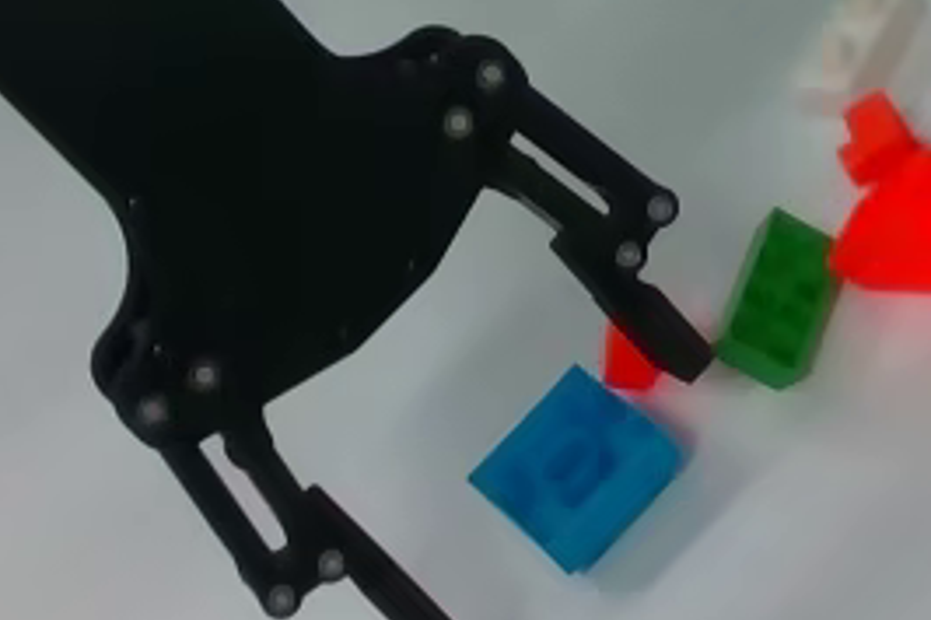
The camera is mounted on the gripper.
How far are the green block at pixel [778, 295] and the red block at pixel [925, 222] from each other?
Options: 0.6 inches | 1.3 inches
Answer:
1.3 inches
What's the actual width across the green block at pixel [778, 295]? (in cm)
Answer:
1.8 centimeters.
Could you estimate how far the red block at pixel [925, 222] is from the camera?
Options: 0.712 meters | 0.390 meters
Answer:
0.390 meters
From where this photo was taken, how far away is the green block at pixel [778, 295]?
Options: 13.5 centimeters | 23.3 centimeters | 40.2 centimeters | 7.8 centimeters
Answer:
40.2 centimeters
